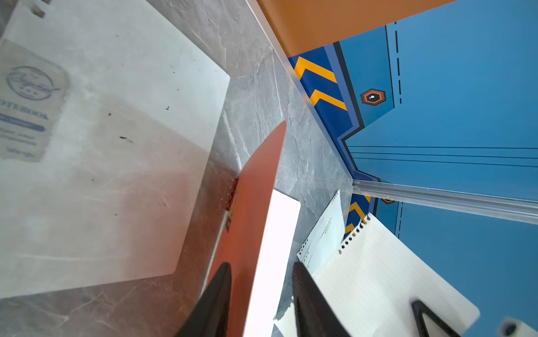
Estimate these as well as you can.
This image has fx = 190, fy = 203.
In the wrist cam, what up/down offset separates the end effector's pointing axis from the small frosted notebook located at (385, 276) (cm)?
down by 21.3 cm

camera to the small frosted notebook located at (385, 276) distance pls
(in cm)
31.9 cm

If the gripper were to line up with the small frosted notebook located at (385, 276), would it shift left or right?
right

